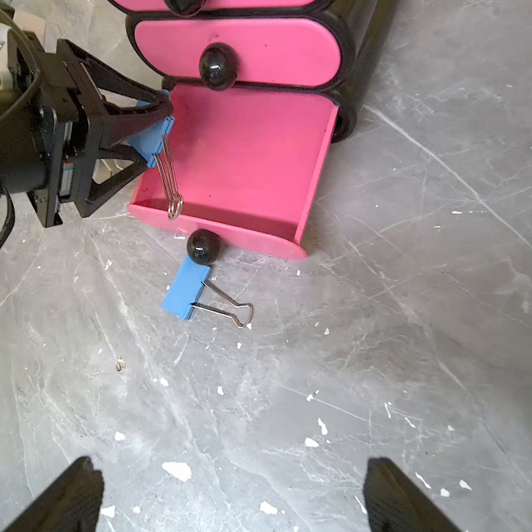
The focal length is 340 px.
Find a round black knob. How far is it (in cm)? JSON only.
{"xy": [218, 61], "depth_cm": 25.6}
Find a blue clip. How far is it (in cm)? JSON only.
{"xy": [191, 279], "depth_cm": 31.7}
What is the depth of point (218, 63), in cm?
25.6
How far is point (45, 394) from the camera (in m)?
0.347
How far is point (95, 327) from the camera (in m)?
0.350
